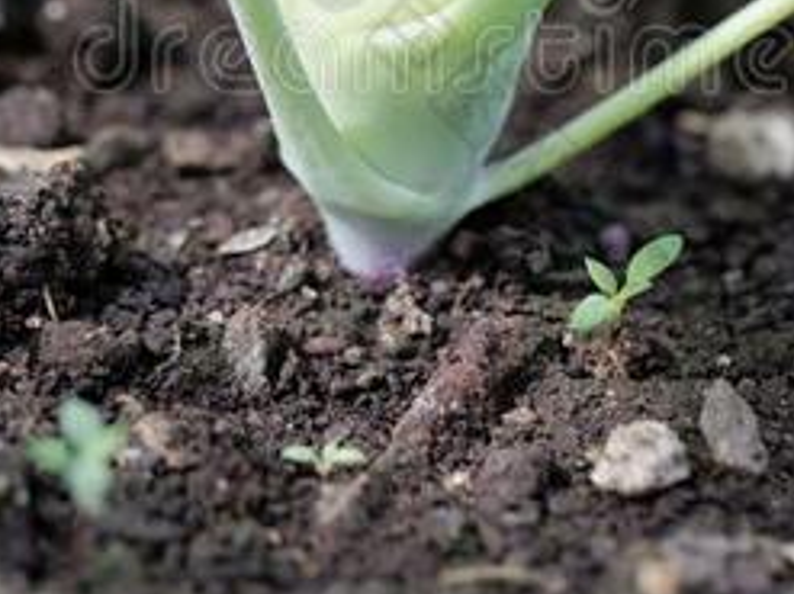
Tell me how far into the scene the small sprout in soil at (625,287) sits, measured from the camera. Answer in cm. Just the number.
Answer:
52.8
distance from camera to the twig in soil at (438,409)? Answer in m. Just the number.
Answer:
0.513
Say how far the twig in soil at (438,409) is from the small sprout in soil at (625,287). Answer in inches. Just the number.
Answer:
1.5
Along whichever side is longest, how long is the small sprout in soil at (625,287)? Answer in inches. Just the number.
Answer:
0.9
